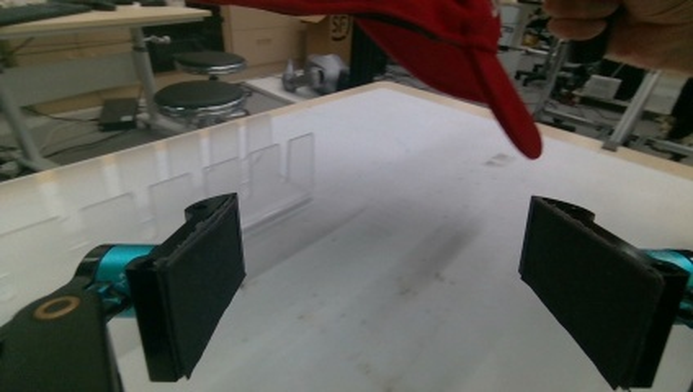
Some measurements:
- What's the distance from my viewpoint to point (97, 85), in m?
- 1.621 m.
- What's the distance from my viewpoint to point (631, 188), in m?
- 0.412 m.
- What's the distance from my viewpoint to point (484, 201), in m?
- 0.365 m.
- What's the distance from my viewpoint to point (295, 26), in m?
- 3.016 m.
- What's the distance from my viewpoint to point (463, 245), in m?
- 0.303 m.
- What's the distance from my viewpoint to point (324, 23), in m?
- 2.915 m.
